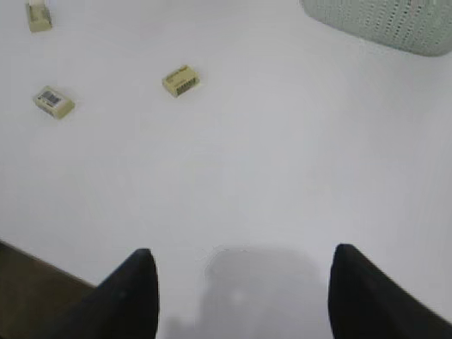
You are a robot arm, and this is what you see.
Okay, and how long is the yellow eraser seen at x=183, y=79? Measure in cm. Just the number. 3.5
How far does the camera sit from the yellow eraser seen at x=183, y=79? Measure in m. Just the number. 0.422
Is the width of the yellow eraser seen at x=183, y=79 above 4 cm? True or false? False
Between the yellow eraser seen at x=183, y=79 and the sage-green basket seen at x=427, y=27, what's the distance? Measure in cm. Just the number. 25.4
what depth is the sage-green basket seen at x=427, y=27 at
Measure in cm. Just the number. 43.4
